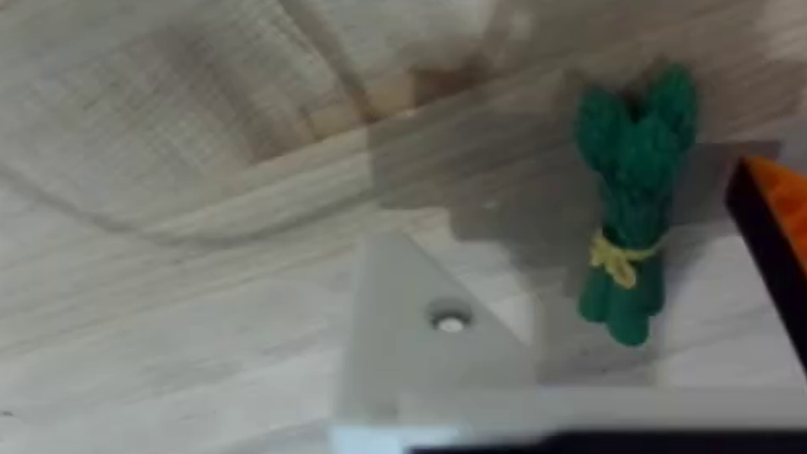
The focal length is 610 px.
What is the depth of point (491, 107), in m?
0.184
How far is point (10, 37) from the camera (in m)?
0.167
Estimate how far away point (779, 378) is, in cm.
26.1
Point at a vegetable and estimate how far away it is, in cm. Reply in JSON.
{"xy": [628, 212], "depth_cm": 17.1}
